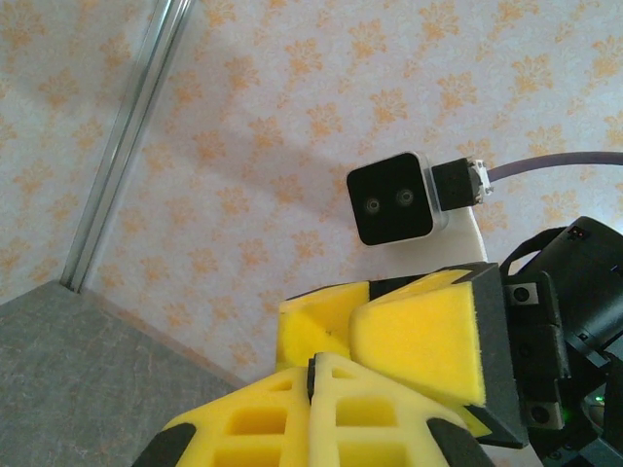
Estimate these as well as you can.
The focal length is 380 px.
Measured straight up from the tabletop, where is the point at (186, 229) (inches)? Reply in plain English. Its height is 7.5 inches.
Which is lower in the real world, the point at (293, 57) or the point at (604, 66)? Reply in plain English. It's the point at (293, 57).
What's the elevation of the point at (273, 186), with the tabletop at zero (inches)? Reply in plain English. Its height is 13.3 inches.
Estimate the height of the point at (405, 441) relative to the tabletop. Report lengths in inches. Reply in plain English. It's 17.8 inches up.
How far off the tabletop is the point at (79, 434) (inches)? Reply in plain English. Its height is 0.0 inches.
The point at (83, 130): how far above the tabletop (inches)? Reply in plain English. It's 11.5 inches up.
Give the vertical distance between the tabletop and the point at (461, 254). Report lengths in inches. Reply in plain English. Its height is 18.2 inches.
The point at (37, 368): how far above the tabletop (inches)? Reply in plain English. Its height is 0.0 inches.
